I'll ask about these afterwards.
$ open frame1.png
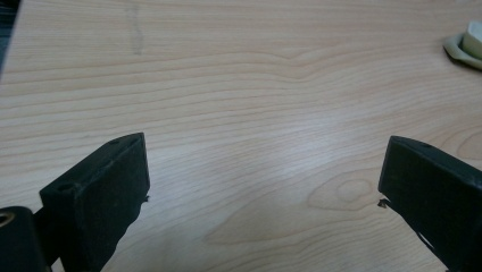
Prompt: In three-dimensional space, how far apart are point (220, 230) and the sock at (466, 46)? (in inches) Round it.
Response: 12

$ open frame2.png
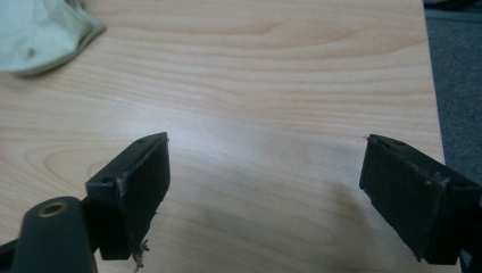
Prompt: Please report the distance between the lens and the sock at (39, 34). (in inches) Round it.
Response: 7

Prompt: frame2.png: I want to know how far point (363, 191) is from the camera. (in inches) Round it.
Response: 4

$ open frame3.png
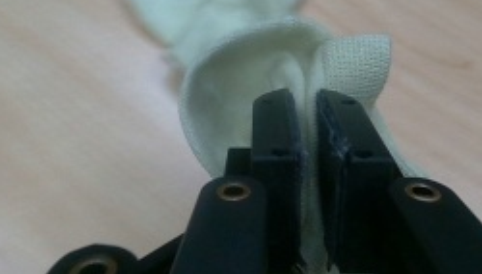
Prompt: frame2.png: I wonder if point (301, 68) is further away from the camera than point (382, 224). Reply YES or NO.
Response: YES

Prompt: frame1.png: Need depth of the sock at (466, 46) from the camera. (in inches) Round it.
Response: 10

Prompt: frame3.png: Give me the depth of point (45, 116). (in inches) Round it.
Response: 8

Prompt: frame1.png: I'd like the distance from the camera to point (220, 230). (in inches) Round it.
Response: 5

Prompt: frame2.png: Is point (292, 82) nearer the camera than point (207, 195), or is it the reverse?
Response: point (207, 195)

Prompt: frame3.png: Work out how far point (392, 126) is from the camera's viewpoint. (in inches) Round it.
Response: 8

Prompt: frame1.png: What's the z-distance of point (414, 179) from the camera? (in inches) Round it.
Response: 3

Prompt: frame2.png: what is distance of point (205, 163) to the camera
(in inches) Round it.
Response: 5

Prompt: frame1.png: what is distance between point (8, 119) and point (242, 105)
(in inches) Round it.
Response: 5

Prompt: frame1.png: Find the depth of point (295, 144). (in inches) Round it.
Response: 6

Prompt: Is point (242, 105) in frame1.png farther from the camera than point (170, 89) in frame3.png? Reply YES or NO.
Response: NO

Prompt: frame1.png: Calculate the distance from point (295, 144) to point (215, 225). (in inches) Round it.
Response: 3

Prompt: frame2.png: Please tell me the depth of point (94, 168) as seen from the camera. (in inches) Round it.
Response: 5

